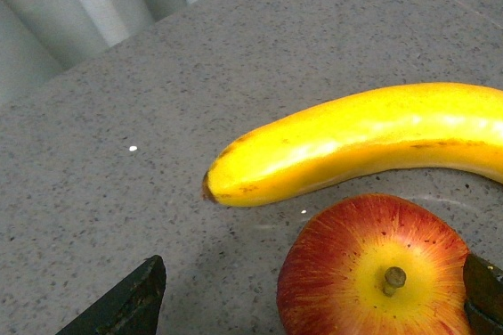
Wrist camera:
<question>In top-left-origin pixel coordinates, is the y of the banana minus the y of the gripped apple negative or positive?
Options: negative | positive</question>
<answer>negative</answer>
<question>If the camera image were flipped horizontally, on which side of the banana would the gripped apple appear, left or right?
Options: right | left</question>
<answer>right</answer>
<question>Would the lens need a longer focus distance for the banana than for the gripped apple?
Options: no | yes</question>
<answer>yes</answer>
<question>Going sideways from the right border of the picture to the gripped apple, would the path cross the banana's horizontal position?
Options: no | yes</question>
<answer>yes</answer>
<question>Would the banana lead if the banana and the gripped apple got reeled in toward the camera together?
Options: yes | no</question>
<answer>no</answer>
